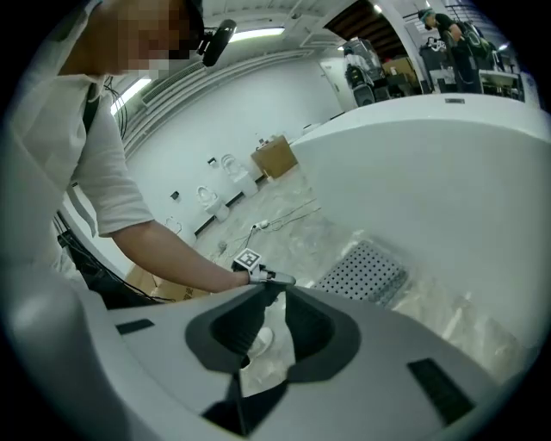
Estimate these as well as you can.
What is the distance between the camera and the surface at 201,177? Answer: 2.67 m
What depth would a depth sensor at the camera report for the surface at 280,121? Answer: 2.86 m
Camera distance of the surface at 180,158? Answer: 2.35 m
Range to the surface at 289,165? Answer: 2.54 m
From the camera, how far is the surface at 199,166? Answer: 2.57 m
